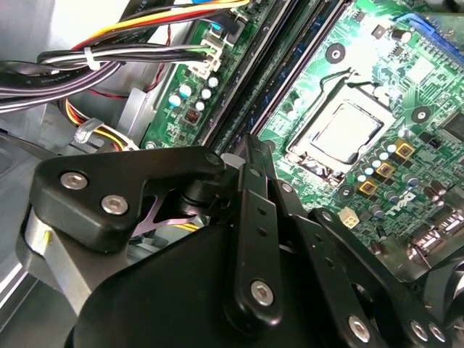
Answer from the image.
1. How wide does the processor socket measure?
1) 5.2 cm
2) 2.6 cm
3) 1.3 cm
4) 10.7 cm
1) 5.2 cm
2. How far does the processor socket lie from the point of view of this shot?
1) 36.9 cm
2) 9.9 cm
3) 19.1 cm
3) 19.1 cm
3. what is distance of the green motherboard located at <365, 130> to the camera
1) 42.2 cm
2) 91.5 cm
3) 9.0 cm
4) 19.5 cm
4) 19.5 cm
